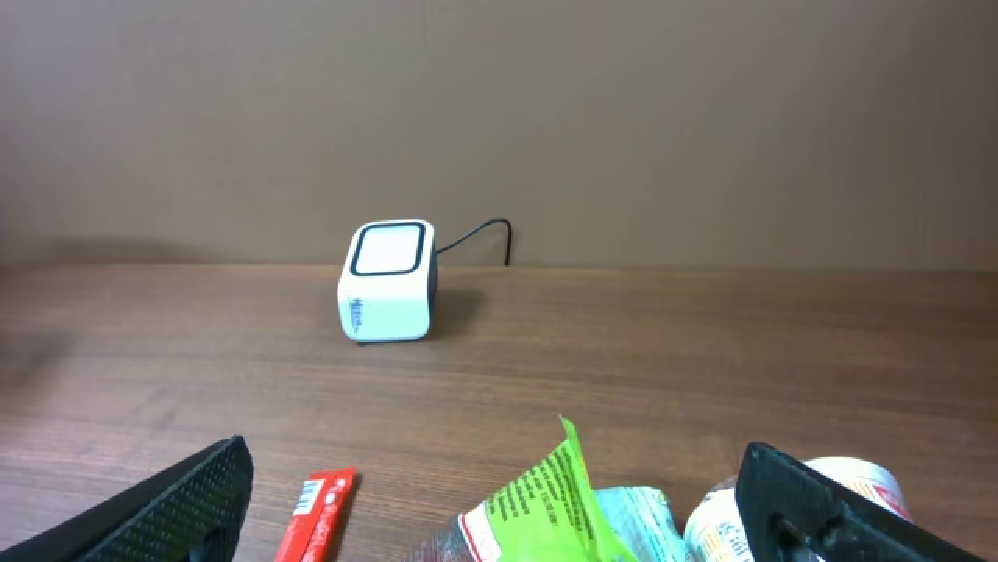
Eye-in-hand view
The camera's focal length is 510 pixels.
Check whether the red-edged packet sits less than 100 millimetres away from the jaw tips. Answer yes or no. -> no
